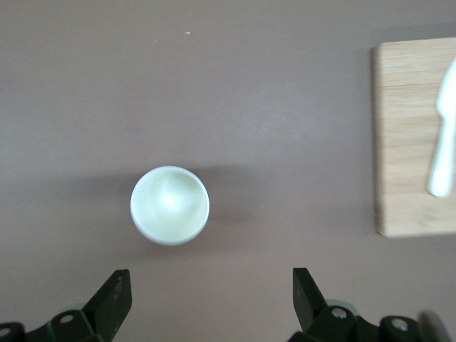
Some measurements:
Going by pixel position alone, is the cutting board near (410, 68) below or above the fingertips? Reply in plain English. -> The cutting board near (410, 68) appears above the fingertips in the image.
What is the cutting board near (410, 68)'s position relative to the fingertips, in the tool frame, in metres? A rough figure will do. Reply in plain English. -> Along the gripper's own axes, the cutting board near (410, 68) is offset from the fingertips by 0.23 meters right, 0.16 meters up and 0.18 meters forward.
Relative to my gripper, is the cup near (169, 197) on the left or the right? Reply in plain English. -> To reach the cup near (169, 197), the hand has to go left.
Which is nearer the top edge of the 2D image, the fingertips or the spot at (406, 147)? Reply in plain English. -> The spot at (406, 147) is nearer the top of the 2D image than the fingertips.
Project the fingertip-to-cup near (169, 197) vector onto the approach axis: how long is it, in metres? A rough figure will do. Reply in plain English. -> The axial distance from the jaws to the cup near (169, 197) is 0.17 meters.
